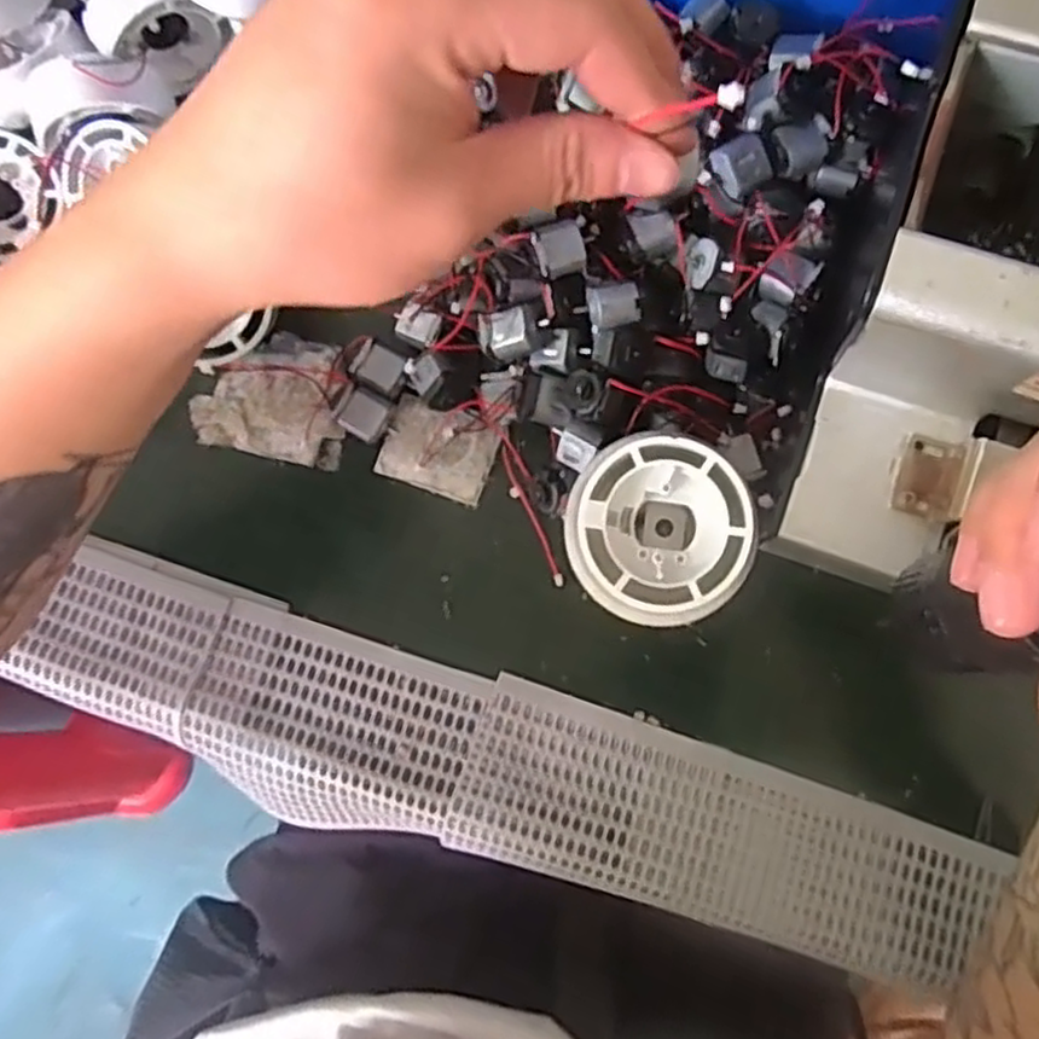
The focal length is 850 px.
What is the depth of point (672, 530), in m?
0.26
